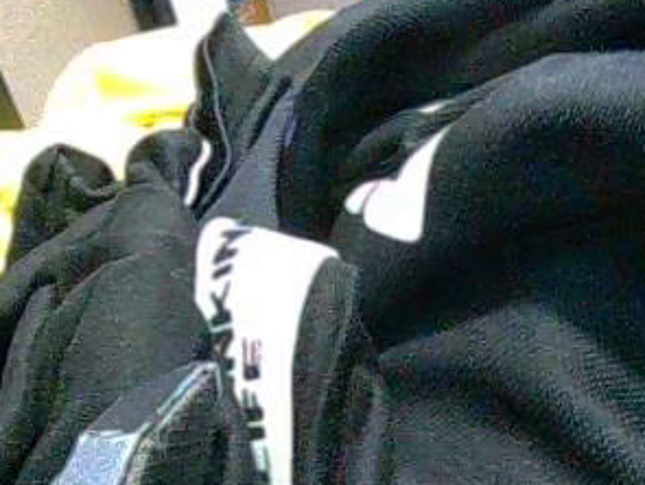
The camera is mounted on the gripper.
1. What's the depth to the surface at [239, 444] in centimeters?
Approximately 11.7 centimetres
2. Need depth of the surface at [313, 204] from the camera. [centimeters]
Approximately 14.5 centimetres
3. Which sits in front relative to the camera, the surface at [379, 199] or the surface at [495, 365]?
The surface at [495, 365]
